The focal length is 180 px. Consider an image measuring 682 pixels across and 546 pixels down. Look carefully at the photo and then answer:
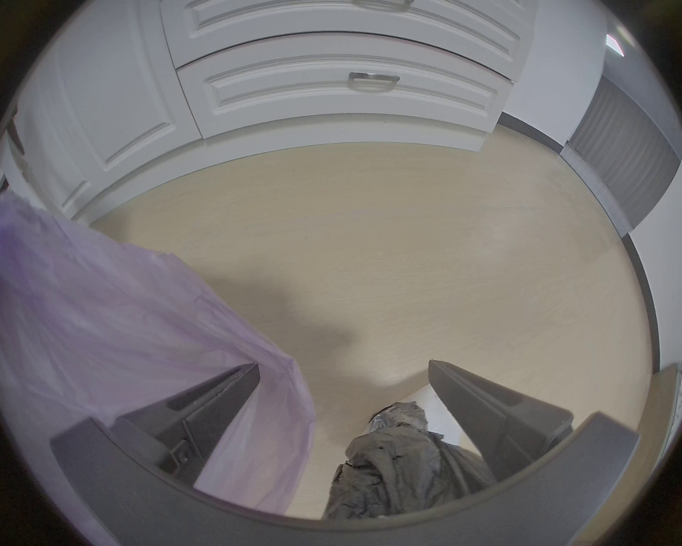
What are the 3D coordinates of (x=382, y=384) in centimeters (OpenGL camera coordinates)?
(4.7, -12.6, -18.8)

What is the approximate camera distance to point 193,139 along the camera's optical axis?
0.300 metres

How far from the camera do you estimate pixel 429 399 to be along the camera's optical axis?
14.0 centimetres

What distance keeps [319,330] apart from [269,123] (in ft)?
1.475

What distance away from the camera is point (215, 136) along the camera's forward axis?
321 mm

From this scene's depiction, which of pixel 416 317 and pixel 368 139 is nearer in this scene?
pixel 416 317

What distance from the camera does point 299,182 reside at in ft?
1.115

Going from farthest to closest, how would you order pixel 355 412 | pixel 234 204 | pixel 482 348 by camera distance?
pixel 234 204 > pixel 482 348 > pixel 355 412

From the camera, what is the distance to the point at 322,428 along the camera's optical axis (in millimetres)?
164

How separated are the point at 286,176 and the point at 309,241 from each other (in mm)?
184

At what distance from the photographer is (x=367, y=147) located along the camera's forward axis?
41.0 cm

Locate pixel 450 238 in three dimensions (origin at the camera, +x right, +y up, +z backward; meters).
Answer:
(0.187, 0.060, -0.283)

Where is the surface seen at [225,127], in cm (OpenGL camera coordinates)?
(-26.3, 33.3, -30.6)

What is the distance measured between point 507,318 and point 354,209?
0.307 metres

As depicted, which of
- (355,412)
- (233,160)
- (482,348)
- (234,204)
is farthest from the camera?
(233,160)

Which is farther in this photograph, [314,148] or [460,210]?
[314,148]

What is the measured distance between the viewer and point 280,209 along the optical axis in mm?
306

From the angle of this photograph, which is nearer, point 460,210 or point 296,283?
point 296,283

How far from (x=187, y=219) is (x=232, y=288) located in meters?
0.216

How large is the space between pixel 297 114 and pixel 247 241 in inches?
12.27

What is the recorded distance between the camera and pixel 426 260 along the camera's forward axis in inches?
10.33

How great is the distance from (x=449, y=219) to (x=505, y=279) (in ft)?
0.481

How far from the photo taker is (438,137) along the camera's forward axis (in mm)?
414
